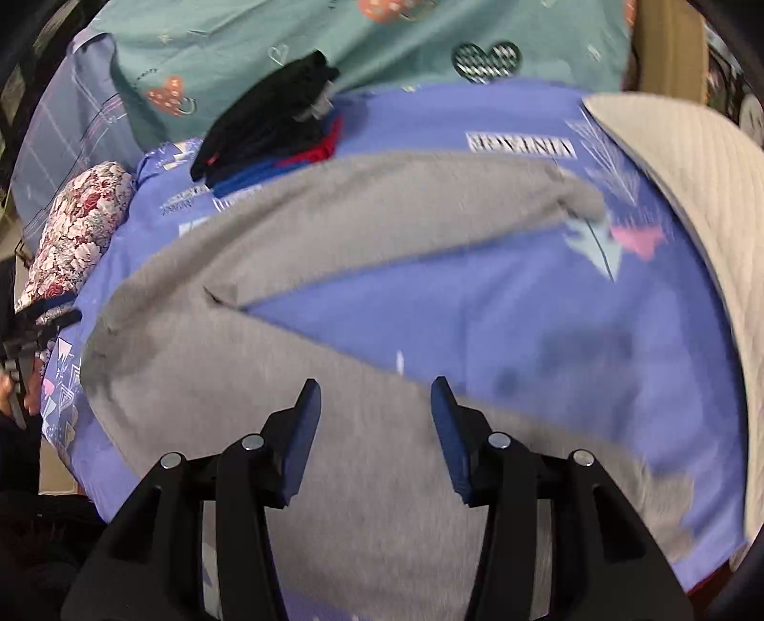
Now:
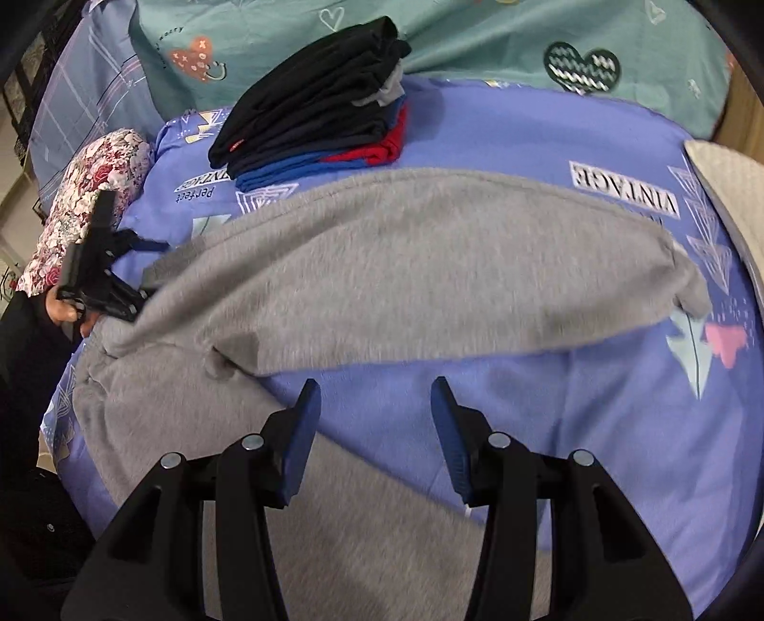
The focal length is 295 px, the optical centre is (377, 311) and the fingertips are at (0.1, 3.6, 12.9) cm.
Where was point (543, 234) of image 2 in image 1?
[442, 185]
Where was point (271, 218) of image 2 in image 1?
[242, 206]
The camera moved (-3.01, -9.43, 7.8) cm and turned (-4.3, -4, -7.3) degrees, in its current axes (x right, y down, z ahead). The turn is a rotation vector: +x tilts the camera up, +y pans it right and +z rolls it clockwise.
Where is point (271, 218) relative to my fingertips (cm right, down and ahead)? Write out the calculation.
In image 1: (242, 206)
Lens distortion: too large to triangulate
Depth by eye ≈ 27.6 cm
Right of the camera ≈ -10.8 cm
Down from the camera ≈ -9.6 cm
Offset = (right, down, depth) - fingertips = (-10.8, -9.6, 27.6) - (0.1, 3.6, 12.9) = (-10.9, -13.2, 14.7) cm
Between the fingers? no
